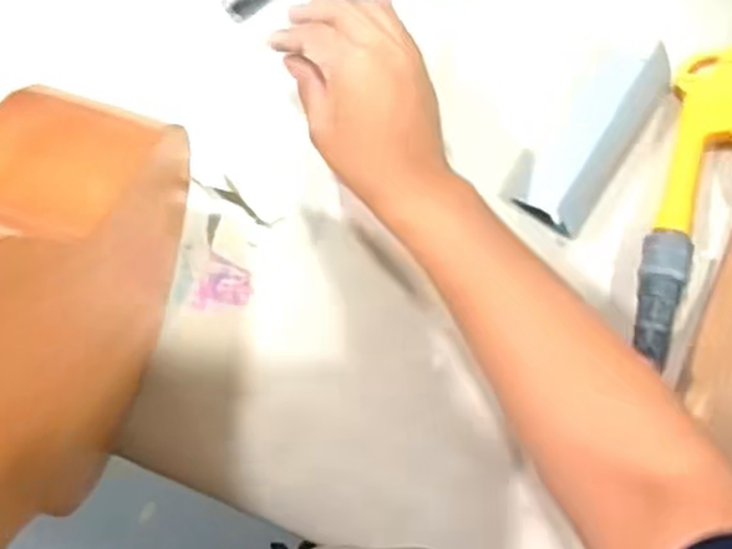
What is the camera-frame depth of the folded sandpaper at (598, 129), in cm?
51.3
